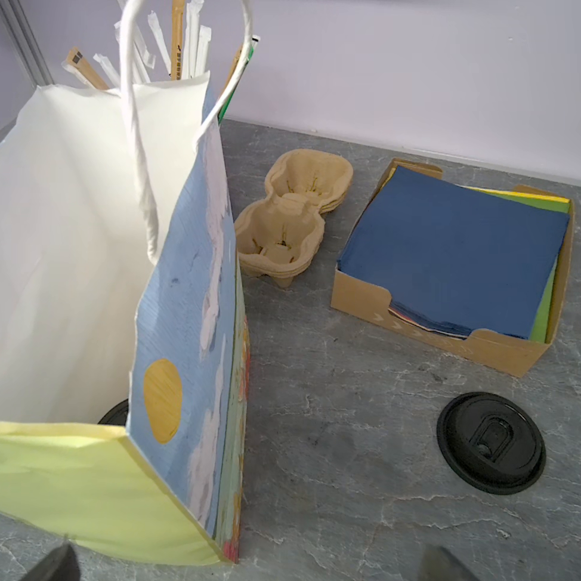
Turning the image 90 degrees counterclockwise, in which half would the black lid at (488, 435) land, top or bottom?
top
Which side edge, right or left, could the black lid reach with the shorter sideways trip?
right
